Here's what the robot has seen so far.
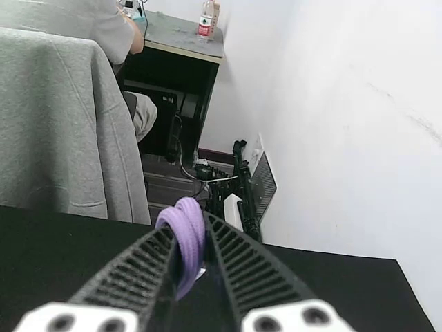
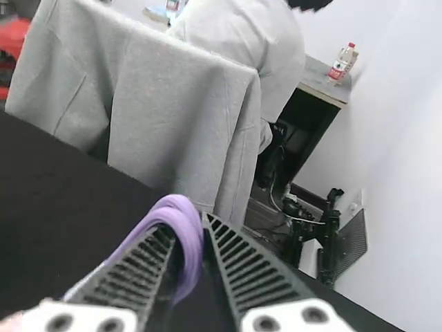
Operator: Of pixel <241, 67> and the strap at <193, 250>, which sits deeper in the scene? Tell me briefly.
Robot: Pixel <241, 67> is farther.
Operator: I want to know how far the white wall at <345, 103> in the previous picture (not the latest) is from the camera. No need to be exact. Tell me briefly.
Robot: 90 centimetres, roughly.
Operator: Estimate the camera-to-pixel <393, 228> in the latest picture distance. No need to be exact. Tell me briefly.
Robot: I'd say 113 centimetres.
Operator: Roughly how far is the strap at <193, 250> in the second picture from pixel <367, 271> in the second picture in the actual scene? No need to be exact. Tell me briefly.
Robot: Around 124 centimetres.
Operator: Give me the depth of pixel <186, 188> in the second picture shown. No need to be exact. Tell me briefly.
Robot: 75 centimetres from the camera.
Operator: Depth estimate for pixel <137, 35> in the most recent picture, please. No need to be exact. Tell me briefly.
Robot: The camera is 61 centimetres from pixel <137, 35> in the most recent picture.
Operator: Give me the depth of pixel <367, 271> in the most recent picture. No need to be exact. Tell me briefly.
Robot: Its depth is about 116 centimetres.
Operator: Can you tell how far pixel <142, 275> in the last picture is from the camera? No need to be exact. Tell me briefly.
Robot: Around 9 centimetres.
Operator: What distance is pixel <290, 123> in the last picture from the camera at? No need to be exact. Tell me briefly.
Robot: That's 185 centimetres.
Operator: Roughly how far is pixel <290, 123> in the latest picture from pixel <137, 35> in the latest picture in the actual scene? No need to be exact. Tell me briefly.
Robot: I'd say 138 centimetres.
